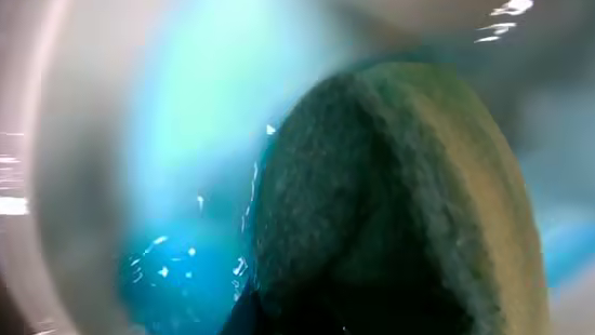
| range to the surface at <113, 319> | 9.5 cm. |
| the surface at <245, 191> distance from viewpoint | 8.3 cm. |
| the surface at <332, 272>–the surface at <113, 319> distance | 6.5 cm. |
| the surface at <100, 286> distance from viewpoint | 8.9 cm. |
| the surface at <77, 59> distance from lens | 6.0 cm. |
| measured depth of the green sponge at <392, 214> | 7.8 cm. |
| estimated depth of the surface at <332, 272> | 7.9 cm. |
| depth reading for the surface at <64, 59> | 6.0 cm. |
